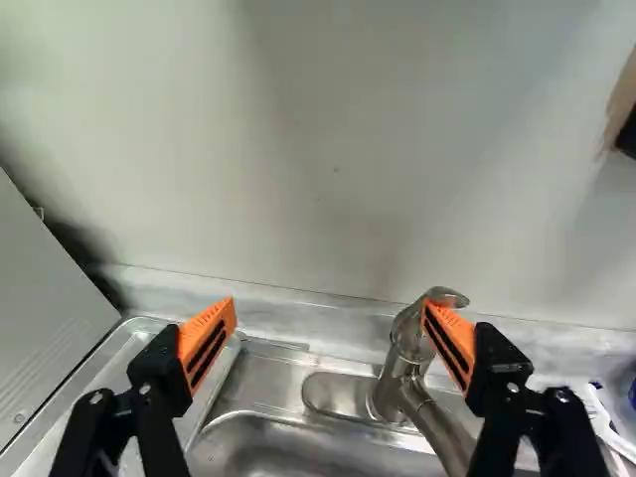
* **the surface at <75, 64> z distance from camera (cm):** 23.8
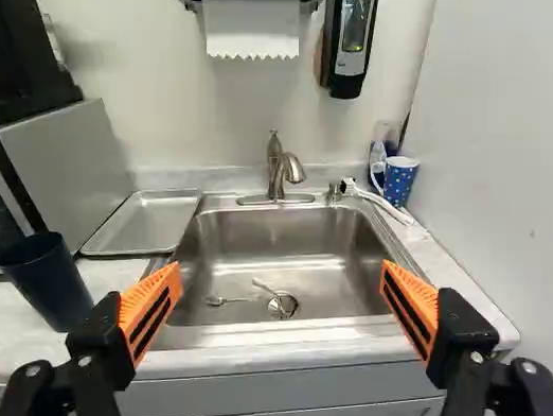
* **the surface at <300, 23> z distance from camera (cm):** 70.1
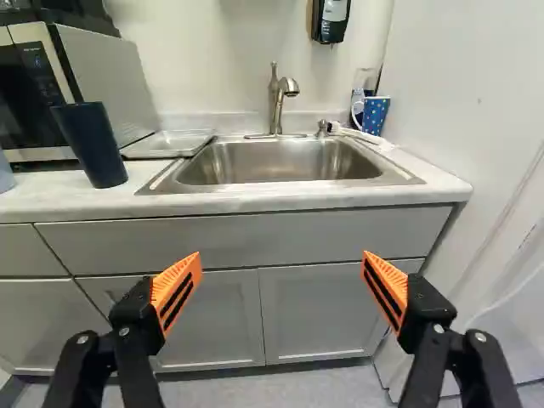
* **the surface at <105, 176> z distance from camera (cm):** 44.0
